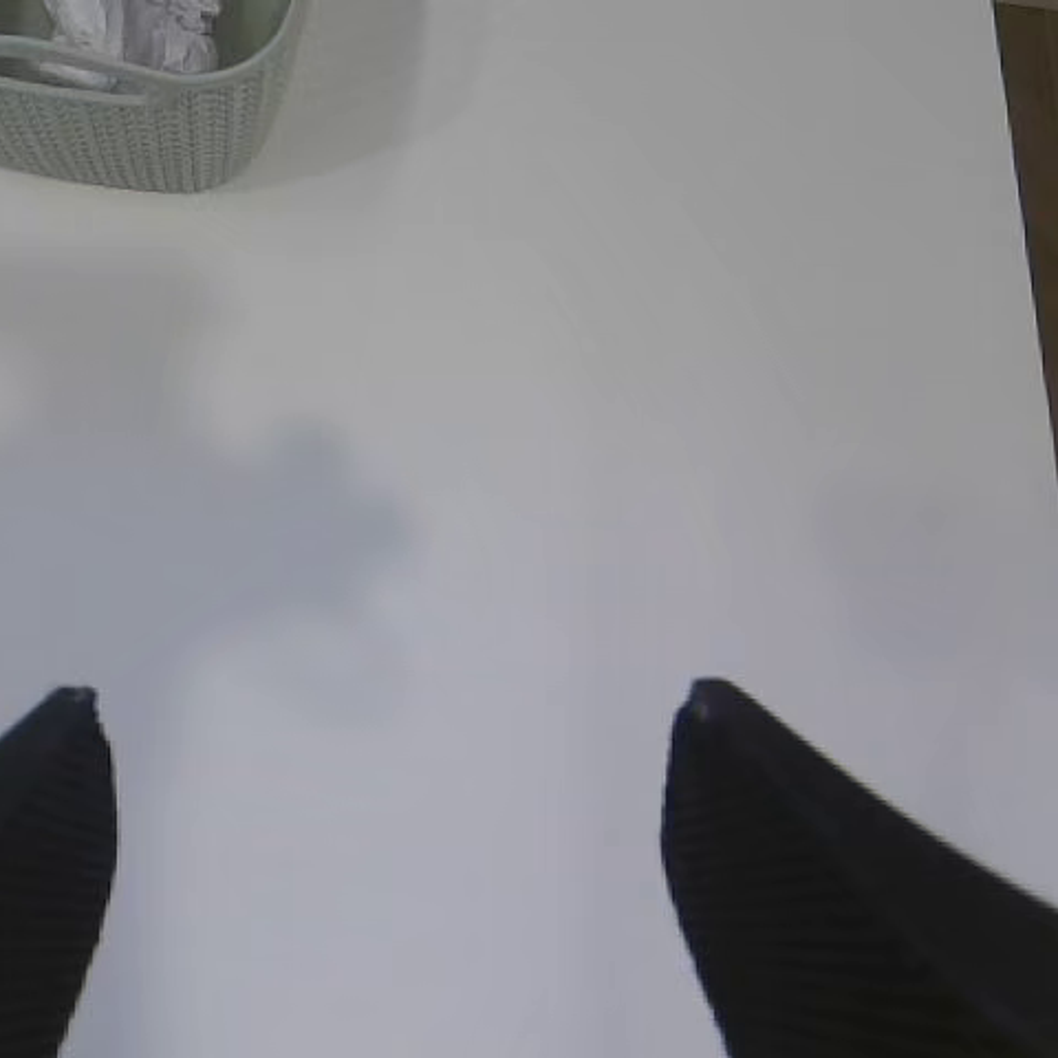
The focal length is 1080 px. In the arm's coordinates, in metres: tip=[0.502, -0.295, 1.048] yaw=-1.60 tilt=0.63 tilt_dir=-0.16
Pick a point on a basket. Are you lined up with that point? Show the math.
Basket: at (84, 111)
Where the gripper would land if lowered vertically: (300, 707)
Error right in the picture ≈ -0.073 m
Error up in the picture ≈ 0.193 m
Picture right, in the arm's axes = (cos(yaw), sin(yaw)) = (cos(-1.60), sin(-1.60)) = (-0.029, -1.000)
Picture up, in the arm's axes = (-sin(yaw), cos(yaw)) = (1.000, -0.029)
Move = error right × picture right + error up × picture up = -0.073 × (-0.029, -1.000) + 0.193 × (1.000, -0.029) = (0.195, 0.067) m
Goal = tip + move = (0.502, -0.295) + (0.195, 0.067) = (0.697, -0.228) m
Distance to move = √(0.195² + 0.067²) = 0.206 m
Lined up (within 0.02 m)? 0.206 ≥ 0.02, so no
